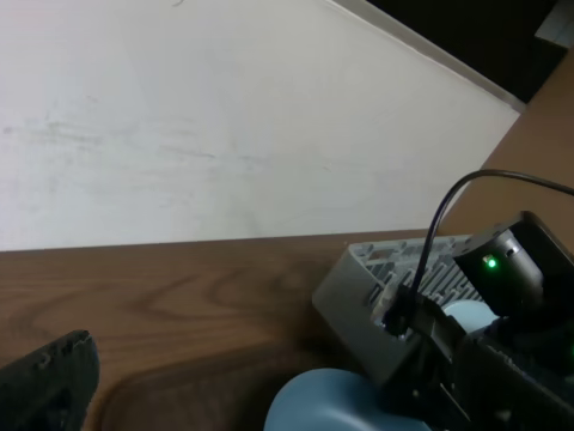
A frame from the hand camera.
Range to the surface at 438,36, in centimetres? about 69.4 centimetres
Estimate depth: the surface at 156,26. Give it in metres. about 0.380 metres
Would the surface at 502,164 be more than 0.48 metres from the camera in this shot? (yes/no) yes
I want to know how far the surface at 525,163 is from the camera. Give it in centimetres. about 94.6 centimetres
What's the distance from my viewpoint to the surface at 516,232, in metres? about 0.295 metres
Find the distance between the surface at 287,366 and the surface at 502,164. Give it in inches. about 32.2 inches
